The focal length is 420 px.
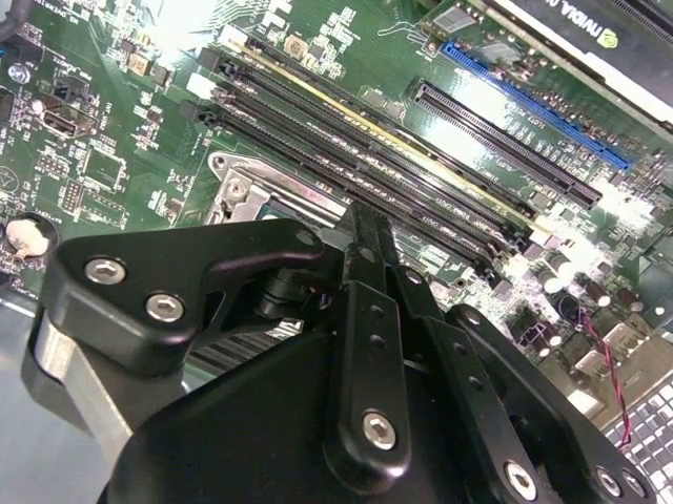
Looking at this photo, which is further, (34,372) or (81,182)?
(81,182)

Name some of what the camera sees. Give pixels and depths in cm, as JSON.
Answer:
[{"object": "black linkage", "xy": [363, 358], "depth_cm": 7.7}]

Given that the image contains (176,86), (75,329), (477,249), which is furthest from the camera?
(477,249)

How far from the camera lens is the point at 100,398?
0.07m

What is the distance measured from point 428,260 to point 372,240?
7.4 cm

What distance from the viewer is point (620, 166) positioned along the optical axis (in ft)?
0.56

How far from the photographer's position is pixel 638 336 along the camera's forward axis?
195 millimetres

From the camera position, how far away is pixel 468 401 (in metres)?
0.08

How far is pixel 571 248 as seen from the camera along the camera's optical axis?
195 millimetres

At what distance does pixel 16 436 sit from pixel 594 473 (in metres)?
0.23

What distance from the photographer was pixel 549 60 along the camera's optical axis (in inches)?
3.95

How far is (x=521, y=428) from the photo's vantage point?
0.10 m

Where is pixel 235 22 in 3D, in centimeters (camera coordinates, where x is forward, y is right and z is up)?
(16.2, -3.9, 9.0)

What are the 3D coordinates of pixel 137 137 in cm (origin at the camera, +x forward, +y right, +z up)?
(18.3, -8.8, 5.0)

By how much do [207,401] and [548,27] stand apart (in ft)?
0.35

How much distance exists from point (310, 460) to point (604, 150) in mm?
168

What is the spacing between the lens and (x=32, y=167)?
0.629 ft

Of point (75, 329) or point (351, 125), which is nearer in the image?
point (75, 329)
